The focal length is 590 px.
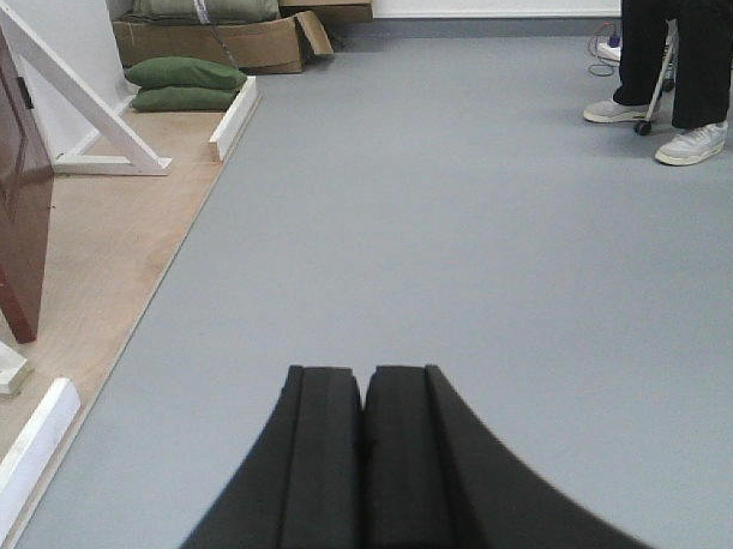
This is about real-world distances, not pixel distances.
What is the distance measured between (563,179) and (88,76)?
1816 mm

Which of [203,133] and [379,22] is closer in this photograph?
[203,133]

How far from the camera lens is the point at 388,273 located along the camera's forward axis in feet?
5.31

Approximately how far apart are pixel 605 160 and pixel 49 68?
187.3cm

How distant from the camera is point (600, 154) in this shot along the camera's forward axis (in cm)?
215.2

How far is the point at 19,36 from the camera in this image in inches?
70.28

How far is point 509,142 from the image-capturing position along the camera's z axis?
2247 millimetres

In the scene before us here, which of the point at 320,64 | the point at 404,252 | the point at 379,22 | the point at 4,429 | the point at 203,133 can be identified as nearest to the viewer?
the point at 4,429

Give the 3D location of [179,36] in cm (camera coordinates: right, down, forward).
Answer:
(-88.9, -113.4, 279.2)

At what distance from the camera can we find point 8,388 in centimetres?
126.4

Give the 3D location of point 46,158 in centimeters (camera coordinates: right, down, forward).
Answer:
(-108.8, -39.5, 201.2)

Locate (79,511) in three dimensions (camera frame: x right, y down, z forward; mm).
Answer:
(-514, 425, 1087)

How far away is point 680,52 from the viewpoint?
6.472ft

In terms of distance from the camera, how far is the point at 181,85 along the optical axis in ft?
8.08

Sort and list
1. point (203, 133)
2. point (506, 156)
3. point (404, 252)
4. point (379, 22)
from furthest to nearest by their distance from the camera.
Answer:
point (379, 22)
point (203, 133)
point (506, 156)
point (404, 252)

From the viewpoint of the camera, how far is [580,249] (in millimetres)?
1684

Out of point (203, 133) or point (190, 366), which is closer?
point (190, 366)

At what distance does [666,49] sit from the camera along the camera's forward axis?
7.172 feet

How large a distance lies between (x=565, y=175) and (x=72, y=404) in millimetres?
1627

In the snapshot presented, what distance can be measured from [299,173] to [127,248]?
649 millimetres

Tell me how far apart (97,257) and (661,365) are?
58.04 inches

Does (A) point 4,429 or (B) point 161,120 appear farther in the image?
(B) point 161,120

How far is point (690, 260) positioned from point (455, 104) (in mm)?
1245
